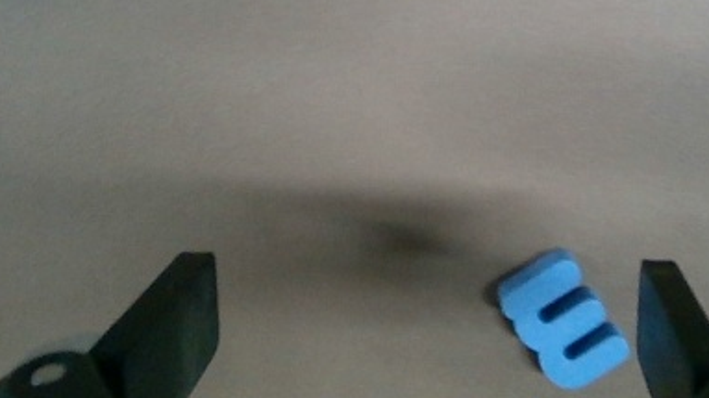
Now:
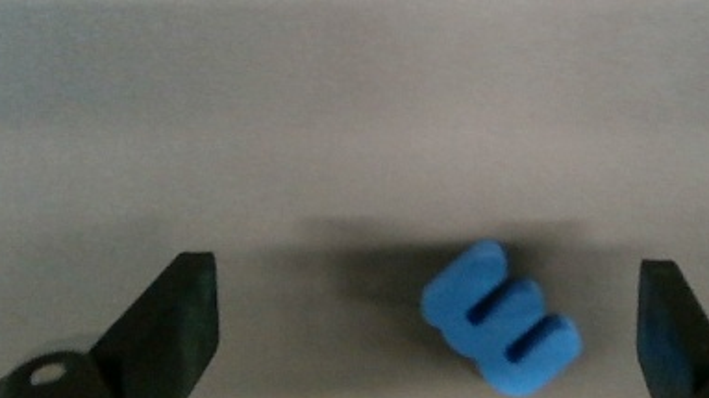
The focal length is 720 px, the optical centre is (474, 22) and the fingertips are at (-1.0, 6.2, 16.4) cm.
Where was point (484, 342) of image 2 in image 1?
[548, 338]
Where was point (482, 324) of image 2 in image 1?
[550, 323]
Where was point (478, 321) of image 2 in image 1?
[548, 320]
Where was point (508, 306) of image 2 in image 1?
[576, 310]
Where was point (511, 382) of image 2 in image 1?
[565, 375]
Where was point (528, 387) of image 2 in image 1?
[578, 382]
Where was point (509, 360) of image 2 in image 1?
[567, 356]
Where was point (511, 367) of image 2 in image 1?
[567, 362]
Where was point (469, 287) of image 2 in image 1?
[545, 291]
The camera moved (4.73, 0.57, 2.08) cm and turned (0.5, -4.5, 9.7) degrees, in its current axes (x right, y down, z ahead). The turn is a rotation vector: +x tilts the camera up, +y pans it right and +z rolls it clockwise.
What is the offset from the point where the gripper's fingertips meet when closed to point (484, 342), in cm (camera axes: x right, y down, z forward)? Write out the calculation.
Match in image 1: (548, 338)
Lens distortion: small
With the camera's turn undone = (548, 338) rotated by (-0.5, 4.5, -9.7) degrees = (660, 328)
Disparity in x = 660 - 484 = 176 px
Pixels from centre = 660 - 474 = 186 px
Depth = (focal length * move right - pixels from centre * move ahead) / disparity = (720 * 4.73 - 186 * 2.08) / 176 = (3405.6 - 386.88) / 176 = 3018.72 / 176 = 17.2 cm
Right of the camera = (x - centre x) * depth / focal length = (484 - 474) * 17.2 / 720 = 0.2 cm
Down from the camera = (y - centre y) * depth / focal length = (342 - 22) * 17.2 / 720 = 7.6 cm
Offset = (right, down, depth) - fingertips = (0.2, 7.6, 17.2) - (-1.0, 6.2, 16.4) = (1.2, 1.4, 0.8) cm
Is that point where the fingertips would close? maybe
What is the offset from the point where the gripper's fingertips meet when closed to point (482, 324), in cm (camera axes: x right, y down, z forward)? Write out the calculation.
Match in image 1: (550, 323)
Lens distortion: small
With the camera's turn undone = (550, 323) rotated by (-0.5, 4.5, -9.7) degrees = (659, 312)
Disparity in x = 659 - 482 = 177 px
Pixels from centre = 659 - 474 = 185 px
Depth = (focal length * move right - pixels from centre * move ahead) / disparity = (720 * 4.73 - 185 * 2.08) / 177 = (3405.6 - 384.8) / 177 = 3020.8 / 177 = 17.1 cm
Right of the camera = (x - centre x) * depth / focal length = (482 - 474) * 17.1 / 720 = 0.2 cm
Down from the camera = (y - centre y) * depth / focal length = (324 - 22) * 17.1 / 720 = 7.2 cm
Offset = (right, down, depth) - fingertips = (0.2, 7.2, 17.1) - (-1.0, 6.2, 16.4) = (1.2, 1.0, 0.7) cm
Is that point where the fingertips would close? maybe
